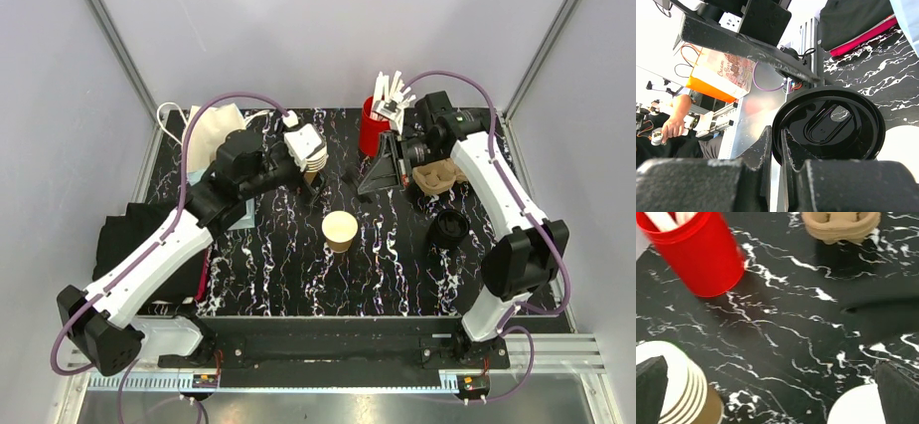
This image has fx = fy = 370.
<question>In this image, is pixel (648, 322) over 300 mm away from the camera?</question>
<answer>yep</answer>
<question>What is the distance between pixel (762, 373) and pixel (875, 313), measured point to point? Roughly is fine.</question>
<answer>about 362 mm</answer>
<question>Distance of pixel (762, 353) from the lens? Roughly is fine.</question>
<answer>about 520 mm</answer>
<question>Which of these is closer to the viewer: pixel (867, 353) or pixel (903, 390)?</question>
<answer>pixel (903, 390)</answer>
